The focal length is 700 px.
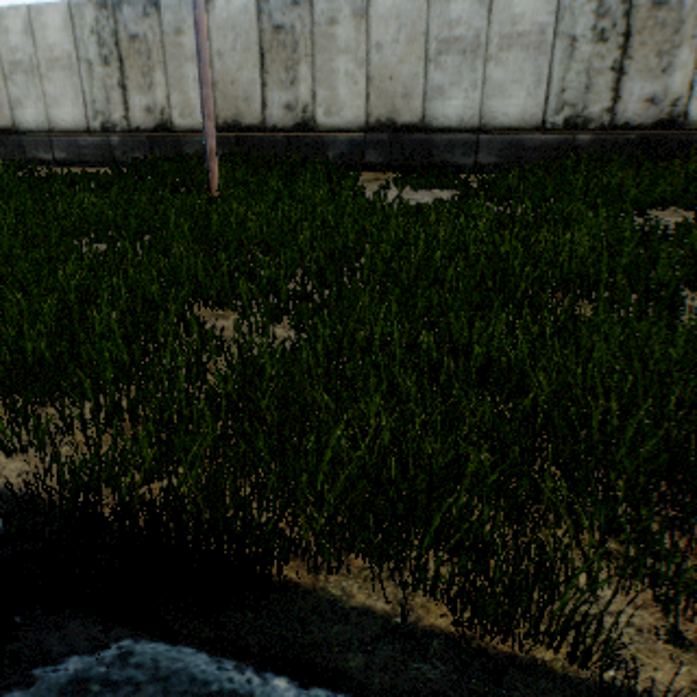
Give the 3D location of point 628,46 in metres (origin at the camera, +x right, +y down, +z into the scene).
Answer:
(5.03, -5.46, 14.23)

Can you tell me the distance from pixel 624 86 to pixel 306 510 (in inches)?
512

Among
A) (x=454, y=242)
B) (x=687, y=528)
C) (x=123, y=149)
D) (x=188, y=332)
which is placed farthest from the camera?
(x=123, y=149)

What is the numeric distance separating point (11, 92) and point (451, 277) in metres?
15.4

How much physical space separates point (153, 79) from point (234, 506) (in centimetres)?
1530

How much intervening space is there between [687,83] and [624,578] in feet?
42.5

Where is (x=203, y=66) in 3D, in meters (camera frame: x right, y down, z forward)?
(-2.51, -4.69, 12.04)

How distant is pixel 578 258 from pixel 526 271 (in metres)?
1.06

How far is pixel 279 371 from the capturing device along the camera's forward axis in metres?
5.64

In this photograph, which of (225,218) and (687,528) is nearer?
(687,528)

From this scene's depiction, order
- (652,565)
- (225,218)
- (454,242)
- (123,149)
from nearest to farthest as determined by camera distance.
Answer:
(652,565), (454,242), (225,218), (123,149)

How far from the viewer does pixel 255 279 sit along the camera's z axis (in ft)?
26.5

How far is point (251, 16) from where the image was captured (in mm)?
15859

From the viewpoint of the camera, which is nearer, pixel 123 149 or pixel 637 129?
pixel 637 129

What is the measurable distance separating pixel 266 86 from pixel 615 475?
46.0 feet

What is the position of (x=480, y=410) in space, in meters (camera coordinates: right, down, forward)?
(0.83, 0.42, 4.64)

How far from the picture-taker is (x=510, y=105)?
49.6ft

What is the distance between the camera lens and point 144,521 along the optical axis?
13.2 feet

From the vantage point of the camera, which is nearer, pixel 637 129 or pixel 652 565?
pixel 652 565

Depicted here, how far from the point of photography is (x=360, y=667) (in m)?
3.23

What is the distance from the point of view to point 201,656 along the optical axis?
119 inches

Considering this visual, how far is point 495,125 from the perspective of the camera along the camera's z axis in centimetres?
1532

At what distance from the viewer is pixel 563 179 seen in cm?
1341
